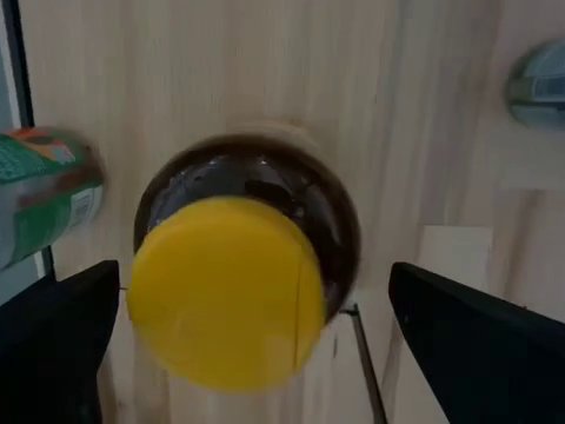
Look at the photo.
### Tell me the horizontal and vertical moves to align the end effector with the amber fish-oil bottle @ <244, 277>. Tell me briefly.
Approximately 7mm left and 17mm up.

